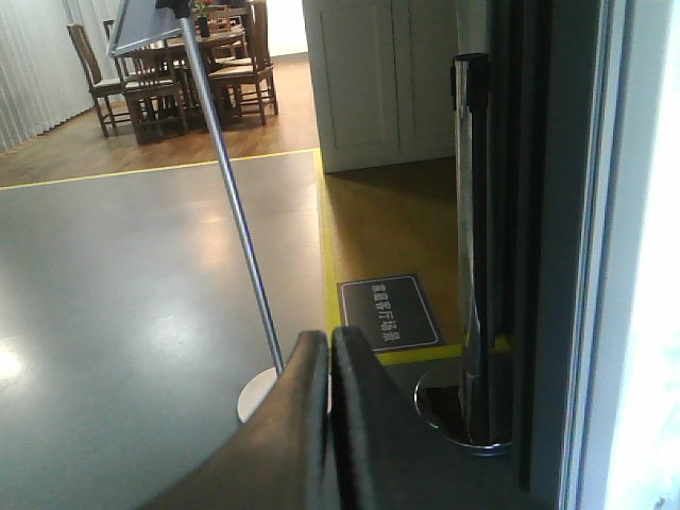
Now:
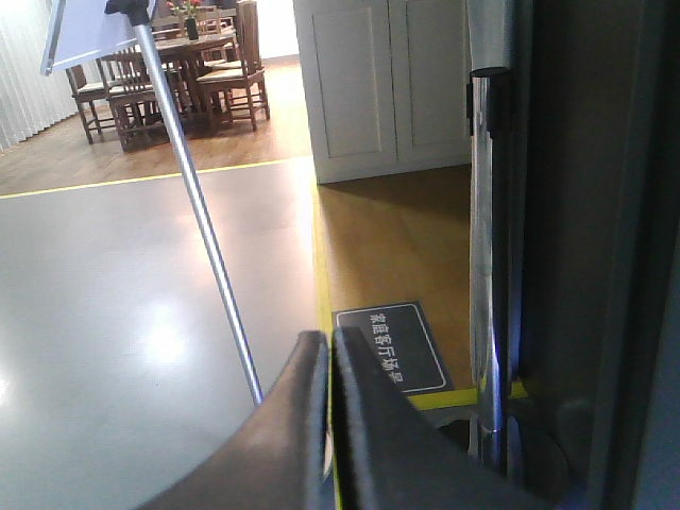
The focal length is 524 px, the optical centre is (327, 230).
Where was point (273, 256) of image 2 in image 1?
[283, 236]
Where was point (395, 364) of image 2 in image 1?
[394, 325]
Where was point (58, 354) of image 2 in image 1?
[89, 319]
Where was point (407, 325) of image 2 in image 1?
[405, 293]
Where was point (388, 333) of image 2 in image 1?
[388, 300]
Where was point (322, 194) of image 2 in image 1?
[328, 182]
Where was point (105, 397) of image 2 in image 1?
[134, 354]
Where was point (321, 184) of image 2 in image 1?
[327, 173]
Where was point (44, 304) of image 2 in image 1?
[72, 278]
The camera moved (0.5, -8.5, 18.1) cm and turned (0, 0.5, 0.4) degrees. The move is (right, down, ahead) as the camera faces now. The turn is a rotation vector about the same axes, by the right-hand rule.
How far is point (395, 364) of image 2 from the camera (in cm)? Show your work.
Same point in image 1: (394, 325)
Lens distortion: small
Corrected for the turn = (394, 325) rotated by (0, -0.5, -0.4) degrees = (390, 324)
Shift in y = 324 - 364 = -40 px
Pixels from centre = 324 - 230 = 94 px
Depth = (focal length * move down - pixels from centre * move ahead) / shift = (524 * (-8.5) - 94 * 18.1) / (-40) = (-4454 - 1701.4) / (-40) = -6155.4 / (-40) = 153.9 cm
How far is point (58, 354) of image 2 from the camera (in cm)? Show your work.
Same point in image 1: (89, 319)
Lens distortion: small
Corrected for the turn = (89, 319) rotated by (0, -0.5, -0.4) degrees = (84, 321)
Shift in y = 321 - 354 = -33 px
Pixels from centre = 321 - 230 = 91 px
Depth = (focal length * move down - pixels from centre * move ahead) / shift = (524 * (-8.5) - 91 * 18.1) / (-33) = (-4454 - 1647.1) / (-33) = -6101.1 / (-33) = 184.9 cm
